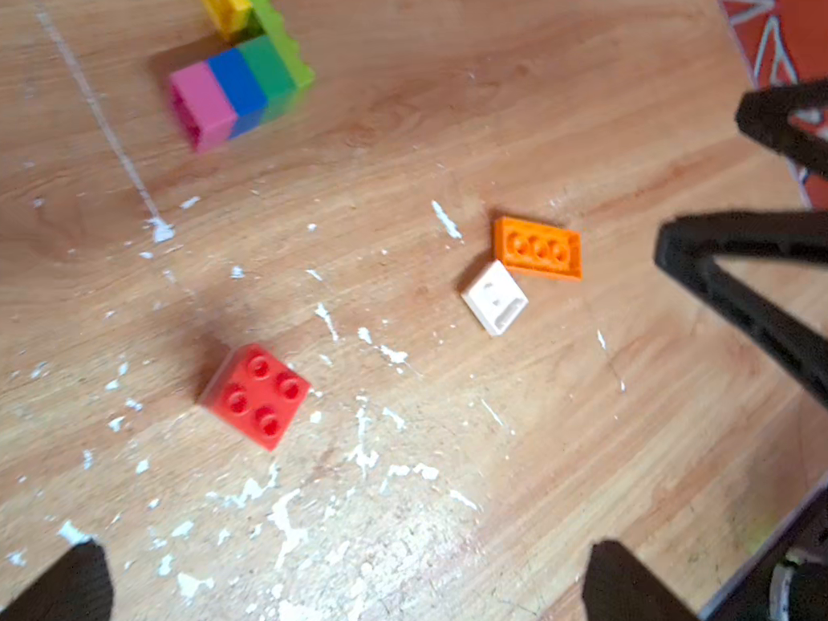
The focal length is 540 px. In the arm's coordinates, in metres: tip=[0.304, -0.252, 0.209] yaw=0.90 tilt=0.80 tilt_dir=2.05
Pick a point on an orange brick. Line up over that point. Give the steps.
Orange brick: at (537, 249)
Where the gripper would land: (197, 466)
Error right in the picture ≈ 0.212 m
Error up in the picture ≈ 0.121 m
Picture right, in the arm's axes = (cos(yaw), sin(yaw)) = (cos(0.90), sin(0.90)) = (0.622, 0.783)
Picture up, in the arm's axes = (-sin(yaw), cos(yaw)) = (-0.783, 0.622)
Move = error right · picture right + error up · picture up = 0.212 · (0.622, 0.783) + 0.121 · (-0.783, 0.622) = (0.037, 0.241) m
New position = tip + move = (0.304, -0.252) + (0.037, 0.241) = (0.341, -0.011) m
Distance to move = √(0.037² + 0.241²) = 0.244 m
Lined up before the move (within 0.02 m)? 0.244 ≥ 0.02, so no
